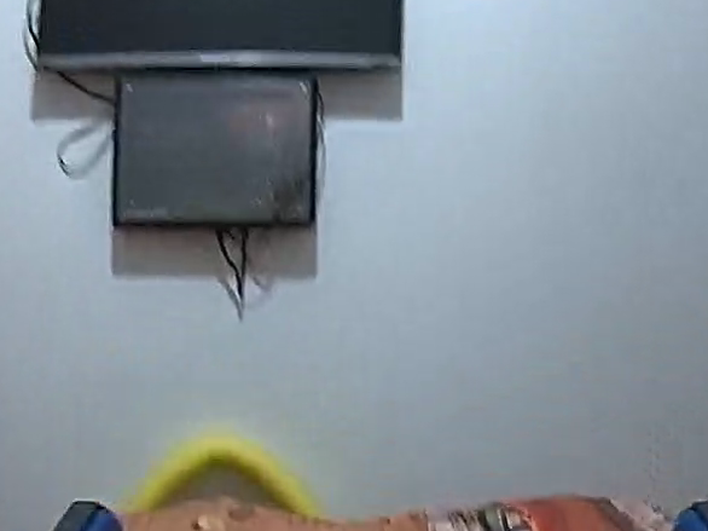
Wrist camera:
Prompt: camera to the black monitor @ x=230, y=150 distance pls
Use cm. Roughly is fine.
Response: 137 cm

